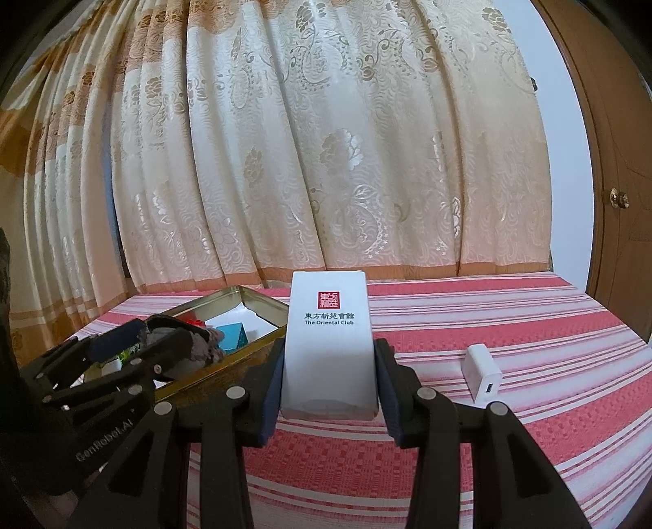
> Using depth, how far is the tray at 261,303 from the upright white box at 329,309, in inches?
10.8 inches
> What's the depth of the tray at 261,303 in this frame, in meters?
0.375 meters
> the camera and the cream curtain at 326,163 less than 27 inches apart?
yes
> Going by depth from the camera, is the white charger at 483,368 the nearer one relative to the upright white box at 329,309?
no
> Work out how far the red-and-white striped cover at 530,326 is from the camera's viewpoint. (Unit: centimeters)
26.3 centimeters
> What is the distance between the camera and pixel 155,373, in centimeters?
10.5 centimeters
